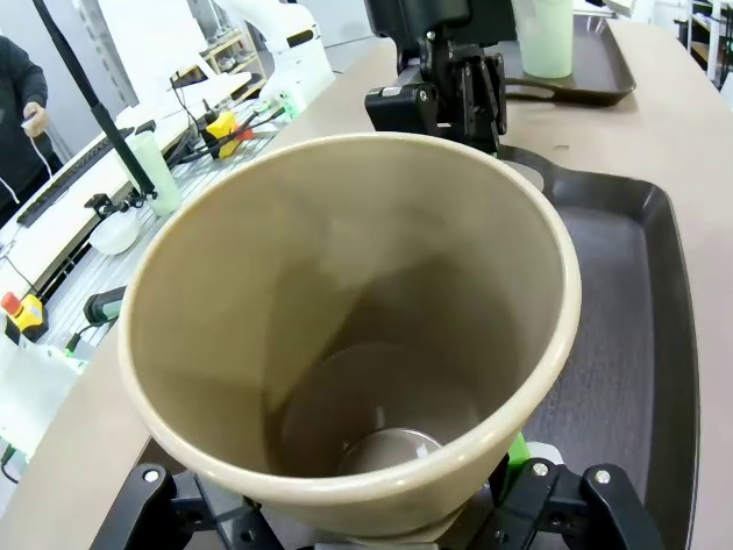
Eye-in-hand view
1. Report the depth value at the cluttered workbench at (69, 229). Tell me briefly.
The camera is 0.766 m from the cluttered workbench at (69, 229).
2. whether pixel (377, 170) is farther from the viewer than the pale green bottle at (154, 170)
no
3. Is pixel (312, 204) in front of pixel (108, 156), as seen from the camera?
yes
